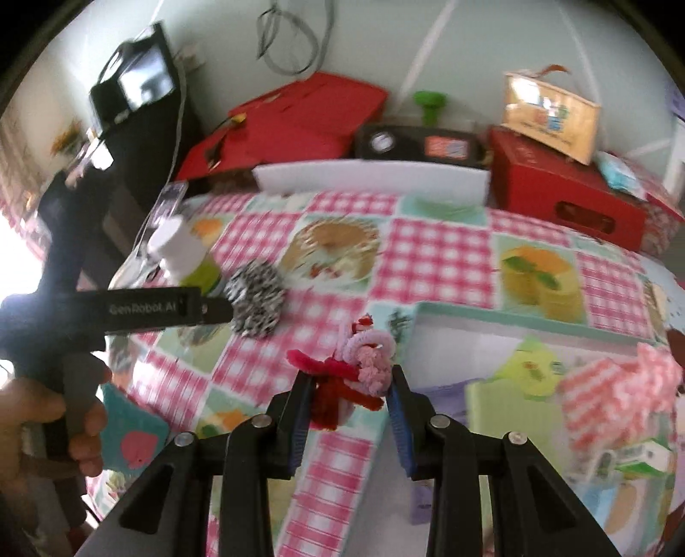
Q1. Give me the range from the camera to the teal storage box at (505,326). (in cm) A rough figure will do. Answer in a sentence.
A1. That's 19 centimetres.

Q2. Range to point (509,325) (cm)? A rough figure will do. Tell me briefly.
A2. Roughly 19 centimetres from the viewpoint.

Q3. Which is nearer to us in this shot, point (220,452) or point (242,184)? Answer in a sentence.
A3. That's point (220,452).

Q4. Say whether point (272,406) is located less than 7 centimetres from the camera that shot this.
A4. no

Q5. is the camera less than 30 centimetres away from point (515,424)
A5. yes

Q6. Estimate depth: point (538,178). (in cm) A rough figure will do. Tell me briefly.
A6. Estimated at 30 centimetres.

